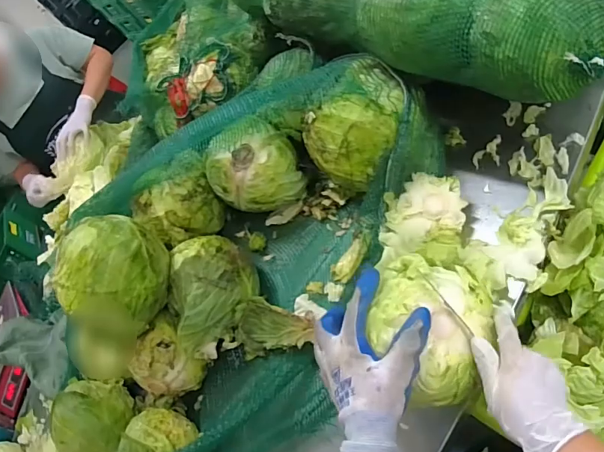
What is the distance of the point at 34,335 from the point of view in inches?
38.43

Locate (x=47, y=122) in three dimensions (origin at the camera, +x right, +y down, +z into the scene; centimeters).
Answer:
(-77.3, -31.1, 119.6)

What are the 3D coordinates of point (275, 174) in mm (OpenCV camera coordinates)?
(-39, -75, 675)

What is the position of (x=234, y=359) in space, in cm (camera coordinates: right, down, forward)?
(-10.6, 19.7, 66.5)

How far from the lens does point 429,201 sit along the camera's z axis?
1.836ft

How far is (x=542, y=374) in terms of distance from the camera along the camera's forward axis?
1.139ft

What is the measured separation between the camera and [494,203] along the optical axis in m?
0.555

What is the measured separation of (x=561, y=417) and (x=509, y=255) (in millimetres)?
221

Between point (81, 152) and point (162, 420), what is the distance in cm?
77.8

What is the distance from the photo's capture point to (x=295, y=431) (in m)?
0.559

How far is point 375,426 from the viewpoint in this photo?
0.357m

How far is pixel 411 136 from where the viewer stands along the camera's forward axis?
0.554 meters

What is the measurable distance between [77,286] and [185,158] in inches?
11.44

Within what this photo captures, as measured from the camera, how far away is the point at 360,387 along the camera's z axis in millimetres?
376

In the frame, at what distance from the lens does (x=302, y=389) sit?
56.7cm

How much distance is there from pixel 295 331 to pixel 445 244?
22.8 cm
